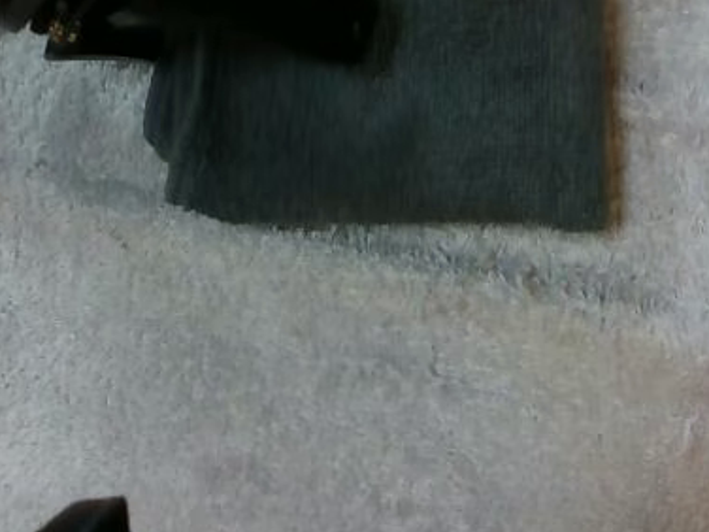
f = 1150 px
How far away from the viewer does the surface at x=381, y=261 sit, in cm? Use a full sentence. From the viewpoint of this photo, the surface at x=381, y=261 is 32.4 centimeters away.
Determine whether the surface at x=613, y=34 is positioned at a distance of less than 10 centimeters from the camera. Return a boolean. False
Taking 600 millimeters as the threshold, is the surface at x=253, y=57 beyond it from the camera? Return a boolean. False
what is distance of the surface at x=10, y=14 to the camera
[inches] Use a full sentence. From where the picture was taken, the surface at x=10, y=14 is about 10.9 inches away.
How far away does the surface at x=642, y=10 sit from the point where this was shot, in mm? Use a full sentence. From where the picture was taken, the surface at x=642, y=10 is about 308 millimeters away.
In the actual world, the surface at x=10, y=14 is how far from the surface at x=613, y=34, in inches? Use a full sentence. The estimated distance from the surface at x=613, y=34 to the surface at x=10, y=14 is 6.1 inches.
